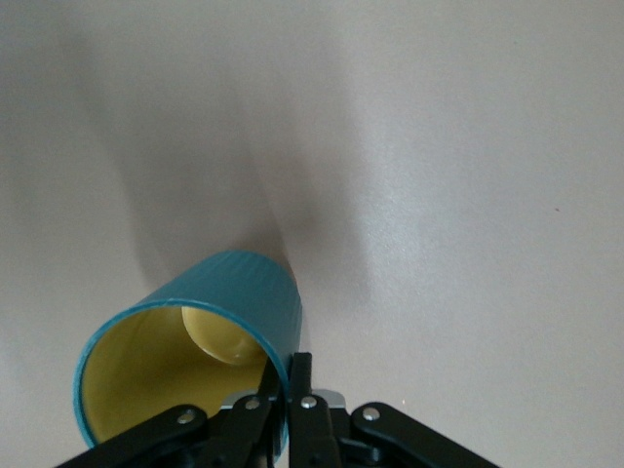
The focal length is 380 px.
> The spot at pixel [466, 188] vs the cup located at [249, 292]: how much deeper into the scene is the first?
Approximately 64 millimetres.
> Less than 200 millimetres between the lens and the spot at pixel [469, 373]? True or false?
False.
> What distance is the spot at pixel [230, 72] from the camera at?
Approximately 214 millimetres.
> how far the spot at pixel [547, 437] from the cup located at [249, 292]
Approximately 231 millimetres.
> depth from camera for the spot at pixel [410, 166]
Approximately 219 millimetres.
